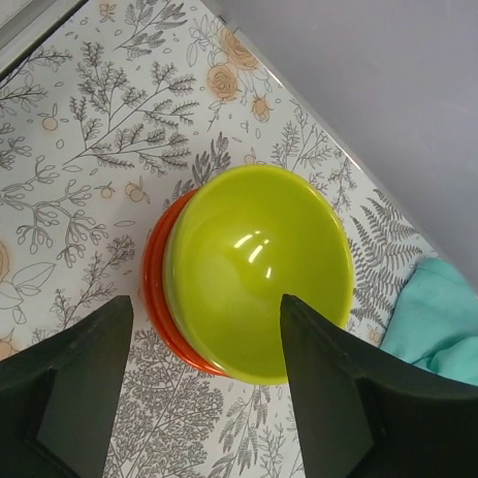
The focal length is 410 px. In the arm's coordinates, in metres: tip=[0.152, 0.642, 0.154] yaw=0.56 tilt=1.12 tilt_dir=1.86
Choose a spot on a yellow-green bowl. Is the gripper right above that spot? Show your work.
Yellow-green bowl: at (257, 236)
Going straight down, the gripper lands at: (167, 307)
Offset right in the image ≈ 0.074 m
Offset up in the image ≈ 0.046 m
Image right, in the arm's axes = (cos(yaw), sin(yaw)) = (cos(0.56), sin(0.56)) = (0.847, 0.531)
Image up, in the arm's axes = (-sin(yaw), cos(yaw)) = (-0.531, 0.847)
Move = offset right * image right + offset up * image up = 0.074 * (0.847, 0.531) + 0.046 * (-0.531, 0.847) = (0.038, 0.078) m
New position = tip + move = (0.152, 0.642) + (0.038, 0.078) = (0.190, 0.720) m
Distance to move = sqrt(0.038^2 + 0.078^2) = 0.087 m
Lined up (within 0.02 m)? 0.087 >= 0.02, so no
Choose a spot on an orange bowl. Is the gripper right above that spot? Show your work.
Orange bowl: at (161, 319)
Going straight down, the gripper lands at: (167, 307)
Offset right in the image ≈ 0.008 m
Offset up in the image ≈ -0.005 m
Image right, in the arm's axes = (cos(yaw), sin(yaw)) = (cos(0.56), sin(0.56)) = (0.847, 0.531)
Image up, in the arm's axes = (-sin(yaw), cos(yaw)) = (-0.531, 0.847)
Move = offset right * image right + offset up * image up = 0.008 * (0.847, 0.531) + (-0.005) * (-0.531, 0.847) = (0.009, 0.000) m
New position = tip + move = (0.152, 0.642) + (0.009, 0.000) = (0.161, 0.642) m
Distance to move = sqrt(0.009^2 + 0.000^2) = 0.009 m
Lined up (within 0.02 m)? 0.009 < 0.02, so yes
